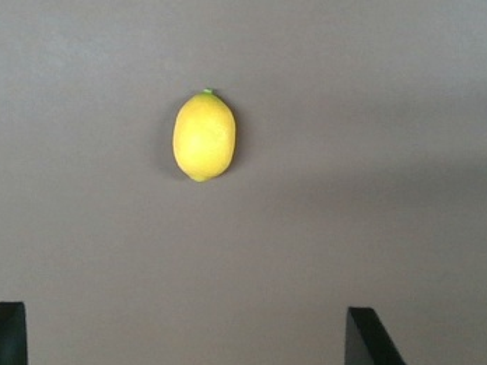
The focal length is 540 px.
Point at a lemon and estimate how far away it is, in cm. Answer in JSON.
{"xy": [205, 136], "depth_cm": 52.2}
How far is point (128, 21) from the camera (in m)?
0.57
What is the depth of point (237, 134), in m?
0.58
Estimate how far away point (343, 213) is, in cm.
58.5
